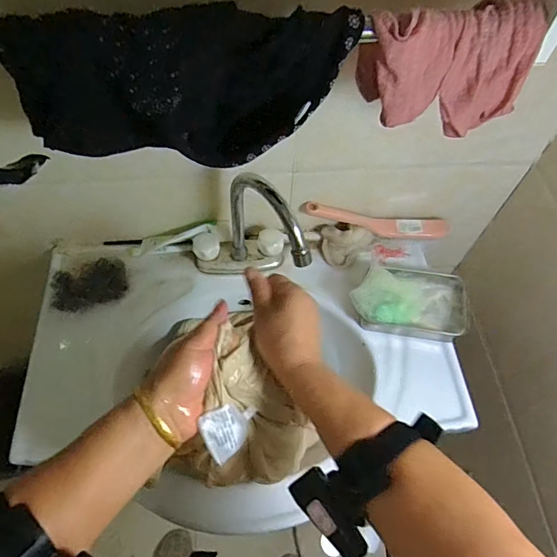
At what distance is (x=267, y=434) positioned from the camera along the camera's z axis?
0.420m

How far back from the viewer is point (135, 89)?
35.1 centimetres

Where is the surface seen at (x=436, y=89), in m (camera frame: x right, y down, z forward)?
(0.136, -0.164, 0.381)

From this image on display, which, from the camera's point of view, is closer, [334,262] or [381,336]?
[381,336]

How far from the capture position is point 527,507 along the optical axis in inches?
29.03

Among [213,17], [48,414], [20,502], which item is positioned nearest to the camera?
[20,502]

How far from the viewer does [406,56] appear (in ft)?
1.138

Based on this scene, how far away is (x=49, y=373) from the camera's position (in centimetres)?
62.2

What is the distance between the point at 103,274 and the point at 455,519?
561 mm

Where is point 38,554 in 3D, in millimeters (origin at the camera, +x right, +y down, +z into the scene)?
(-152, 175, 282)

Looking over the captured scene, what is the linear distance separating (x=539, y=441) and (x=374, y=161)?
508 millimetres

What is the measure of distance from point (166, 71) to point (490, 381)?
2.496 feet

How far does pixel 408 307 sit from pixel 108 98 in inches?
18.78

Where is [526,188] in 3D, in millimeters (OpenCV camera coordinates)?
(372, -135, 666)

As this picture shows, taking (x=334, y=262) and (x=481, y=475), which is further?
(x=481, y=475)

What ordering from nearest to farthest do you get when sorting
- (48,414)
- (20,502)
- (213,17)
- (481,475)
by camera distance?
(20,502) → (213,17) → (48,414) → (481,475)

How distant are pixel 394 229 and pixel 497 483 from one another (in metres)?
0.503

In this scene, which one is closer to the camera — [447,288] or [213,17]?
[213,17]

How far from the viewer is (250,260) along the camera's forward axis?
68.9 cm

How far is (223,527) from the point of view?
1.684 ft

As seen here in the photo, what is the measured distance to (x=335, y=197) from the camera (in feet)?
2.212

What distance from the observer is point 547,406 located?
672 millimetres

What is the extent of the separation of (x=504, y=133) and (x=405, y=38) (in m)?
0.318
